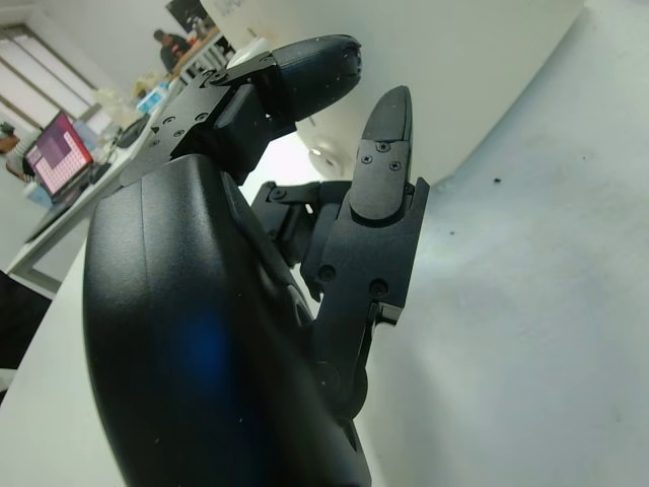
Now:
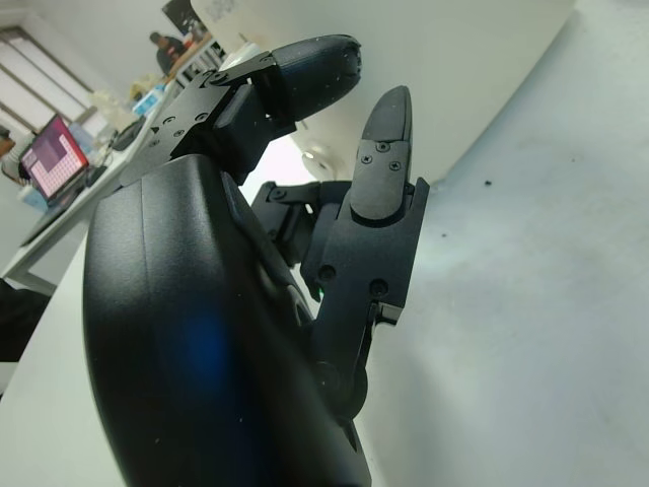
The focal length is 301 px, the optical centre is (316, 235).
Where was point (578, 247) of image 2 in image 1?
[587, 245]
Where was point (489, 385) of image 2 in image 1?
[497, 383]
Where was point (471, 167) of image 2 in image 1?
[478, 165]
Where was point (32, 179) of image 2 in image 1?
[37, 175]
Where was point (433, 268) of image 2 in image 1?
[442, 265]
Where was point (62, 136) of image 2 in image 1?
[66, 133]
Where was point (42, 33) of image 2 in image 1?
[46, 31]
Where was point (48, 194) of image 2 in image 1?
[52, 190]
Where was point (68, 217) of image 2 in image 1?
[72, 214]
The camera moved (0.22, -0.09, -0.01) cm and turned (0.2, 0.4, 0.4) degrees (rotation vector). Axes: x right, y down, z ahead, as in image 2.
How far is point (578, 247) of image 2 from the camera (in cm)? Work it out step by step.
In image 1: (587, 245)
Lens distortion: small
Corrected for the turn = (587, 245) rotated by (-0.2, -0.4, -0.4) degrees = (583, 244)
Disparity in x = 583 - 578 = 5 px, too small to triangulate
Estimated depth ≈ 11.2 cm
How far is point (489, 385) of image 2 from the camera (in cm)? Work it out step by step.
In image 1: (497, 383)
Lens distortion: small
Corrected for the turn = (497, 383) rotated by (-0.2, -0.4, -0.4) degrees = (495, 382)
Disparity in x = 495 - 489 = 6 px, too small to triangulate
Estimated depth ≈ 10.4 cm
